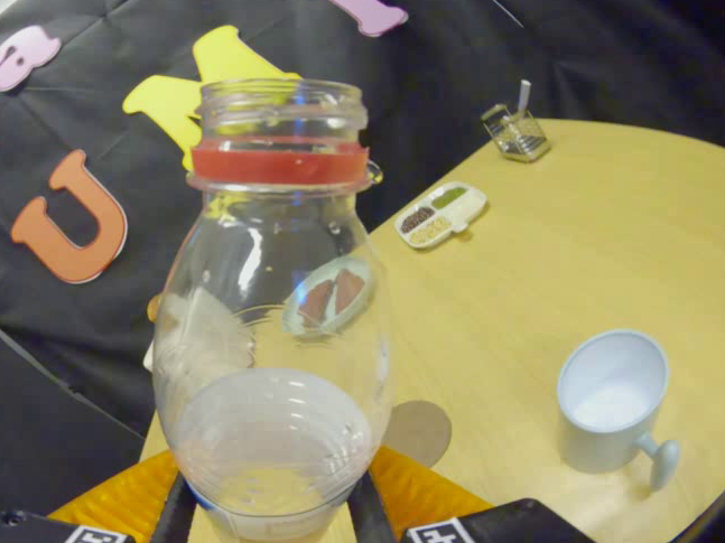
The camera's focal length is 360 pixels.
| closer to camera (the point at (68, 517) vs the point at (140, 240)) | the point at (68, 517) |
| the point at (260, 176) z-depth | 63 millimetres |
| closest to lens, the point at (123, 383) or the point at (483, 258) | the point at (483, 258) |
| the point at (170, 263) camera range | 717 millimetres |
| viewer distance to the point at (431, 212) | 686 millimetres |
